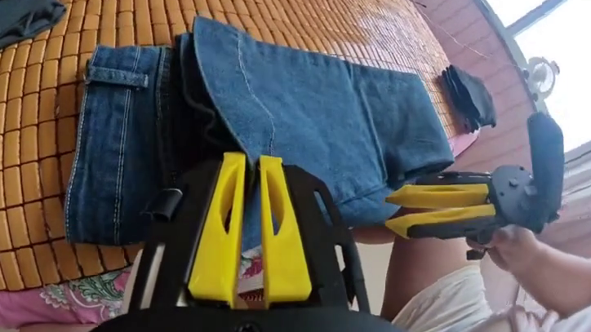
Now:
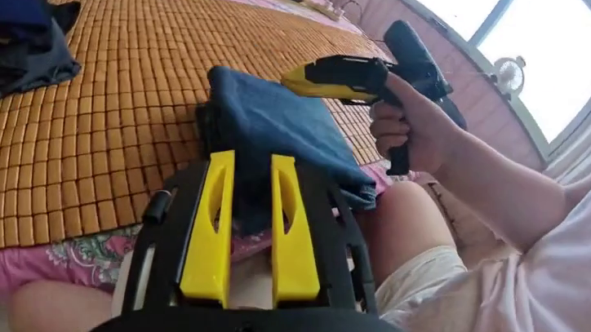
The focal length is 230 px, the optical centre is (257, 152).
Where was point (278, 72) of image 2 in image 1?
[324, 26]
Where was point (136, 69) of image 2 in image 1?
[144, 10]
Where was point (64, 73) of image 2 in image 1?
[41, 20]
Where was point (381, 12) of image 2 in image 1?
out of view
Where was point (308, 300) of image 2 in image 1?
on the gripper
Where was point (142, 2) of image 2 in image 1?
out of view
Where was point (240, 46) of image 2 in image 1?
out of view
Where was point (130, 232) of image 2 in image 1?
hidden
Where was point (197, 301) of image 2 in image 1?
on the gripper
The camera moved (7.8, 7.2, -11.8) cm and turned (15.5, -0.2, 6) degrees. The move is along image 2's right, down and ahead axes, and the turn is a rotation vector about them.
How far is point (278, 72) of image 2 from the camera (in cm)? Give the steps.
In image 1: (324, 26)
Lens distortion: too large to triangulate
Depth ≈ 69.1 cm
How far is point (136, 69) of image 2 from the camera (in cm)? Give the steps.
In image 1: (144, 10)
Lens distortion: too large to triangulate
Depth ≈ 46.7 cm
